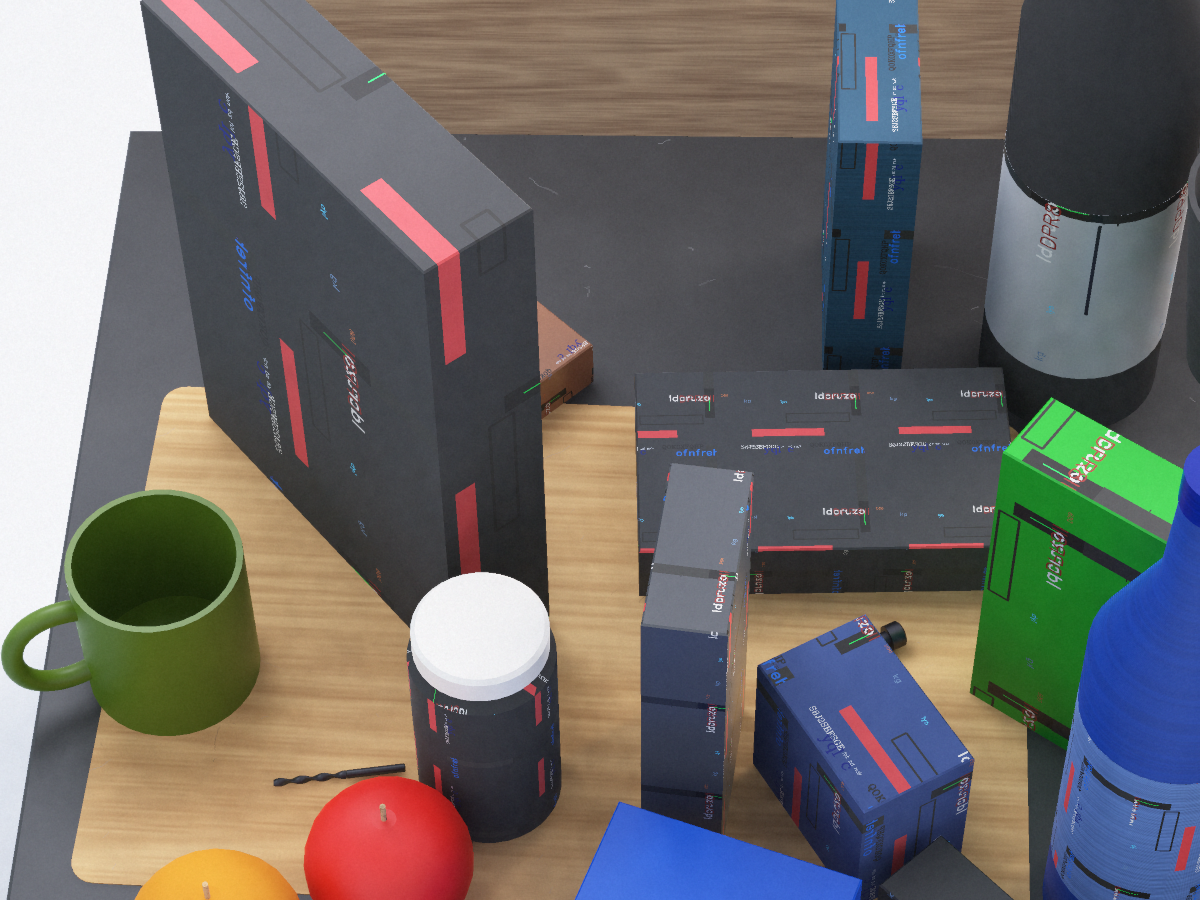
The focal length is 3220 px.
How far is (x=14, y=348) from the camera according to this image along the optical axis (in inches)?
97.58

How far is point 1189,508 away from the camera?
1.183 metres

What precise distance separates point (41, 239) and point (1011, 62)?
948 millimetres

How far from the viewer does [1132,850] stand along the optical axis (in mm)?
1317

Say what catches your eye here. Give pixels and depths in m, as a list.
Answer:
- box [696, 645]: 1.299 m

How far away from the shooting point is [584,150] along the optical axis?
5.584 ft

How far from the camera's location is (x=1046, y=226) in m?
1.477

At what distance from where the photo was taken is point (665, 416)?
5.057 ft

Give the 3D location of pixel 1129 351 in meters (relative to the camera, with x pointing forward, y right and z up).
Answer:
(1.540, 0.253, 0.047)

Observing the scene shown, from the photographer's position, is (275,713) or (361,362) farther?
(275,713)

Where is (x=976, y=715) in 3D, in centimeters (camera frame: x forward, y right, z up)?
(147.4, 17.2, -12.2)

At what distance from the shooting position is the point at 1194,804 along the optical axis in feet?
4.219

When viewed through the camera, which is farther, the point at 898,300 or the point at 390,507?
the point at 898,300

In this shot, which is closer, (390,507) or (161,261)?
(390,507)

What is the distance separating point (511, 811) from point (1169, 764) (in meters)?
0.303

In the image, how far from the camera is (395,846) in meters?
1.357

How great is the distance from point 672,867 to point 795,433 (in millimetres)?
273

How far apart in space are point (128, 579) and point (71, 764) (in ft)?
0.299
